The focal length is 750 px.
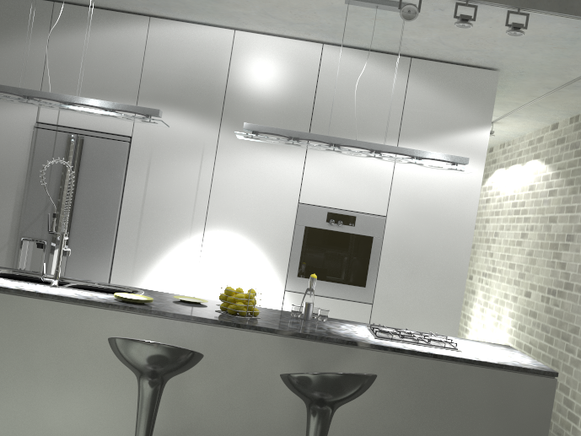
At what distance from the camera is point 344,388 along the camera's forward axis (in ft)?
10.9

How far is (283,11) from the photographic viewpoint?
5.24 meters

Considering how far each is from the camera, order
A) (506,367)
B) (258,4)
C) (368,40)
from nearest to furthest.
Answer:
(506,367)
(258,4)
(368,40)

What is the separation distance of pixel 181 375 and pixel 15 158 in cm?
280

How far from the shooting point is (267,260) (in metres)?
5.88

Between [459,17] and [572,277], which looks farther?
[572,277]

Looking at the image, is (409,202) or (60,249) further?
(409,202)

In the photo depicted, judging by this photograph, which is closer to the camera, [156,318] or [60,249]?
[156,318]

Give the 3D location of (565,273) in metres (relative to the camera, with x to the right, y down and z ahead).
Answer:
(2.50, 0.51, 6.78)

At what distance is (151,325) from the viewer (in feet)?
13.0

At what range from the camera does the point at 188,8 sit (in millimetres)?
5565

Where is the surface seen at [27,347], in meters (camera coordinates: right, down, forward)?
(-1.40, 0.69, 3.98)

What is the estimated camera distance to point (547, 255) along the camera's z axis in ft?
24.0

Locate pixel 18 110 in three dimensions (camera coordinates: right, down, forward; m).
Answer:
(-2.13, -0.85, 5.89)

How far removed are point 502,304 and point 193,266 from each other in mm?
4200

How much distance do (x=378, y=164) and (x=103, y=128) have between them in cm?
218

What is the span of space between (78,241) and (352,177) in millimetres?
2196

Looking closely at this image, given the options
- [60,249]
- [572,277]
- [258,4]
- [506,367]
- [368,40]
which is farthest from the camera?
[572,277]

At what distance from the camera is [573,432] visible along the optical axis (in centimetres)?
604

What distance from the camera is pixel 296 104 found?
589 cm

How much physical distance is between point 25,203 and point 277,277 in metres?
2.05

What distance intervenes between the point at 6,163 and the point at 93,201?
76 cm

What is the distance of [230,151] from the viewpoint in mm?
5888
